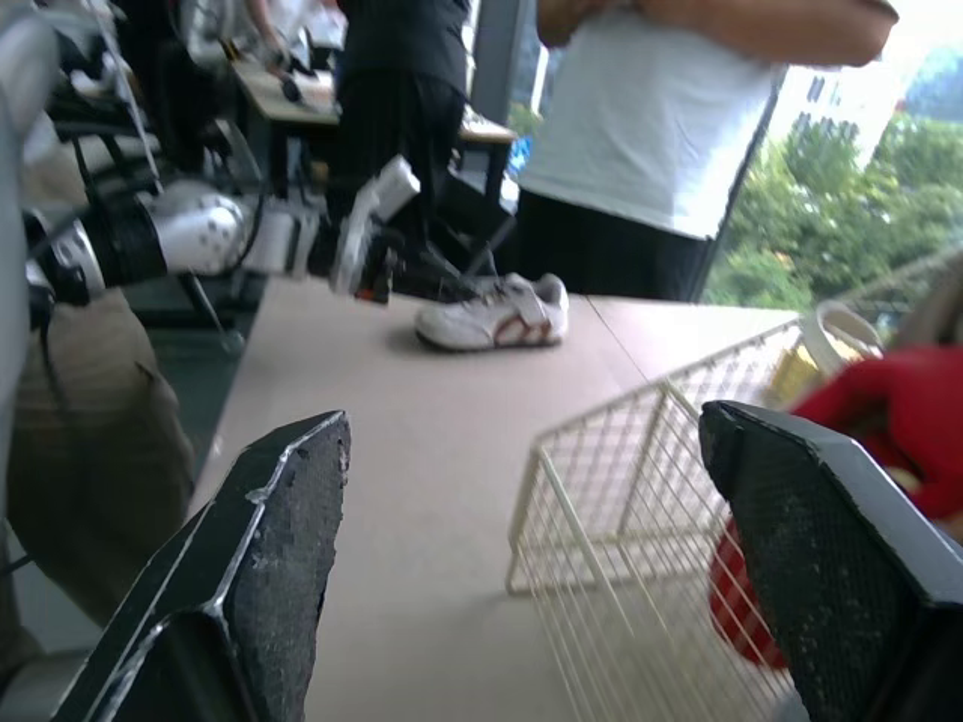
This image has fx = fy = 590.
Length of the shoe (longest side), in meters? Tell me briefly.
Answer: Maybe 0.152 m.
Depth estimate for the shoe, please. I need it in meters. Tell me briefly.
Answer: It's 0.572 m away.
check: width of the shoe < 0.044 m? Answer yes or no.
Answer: no
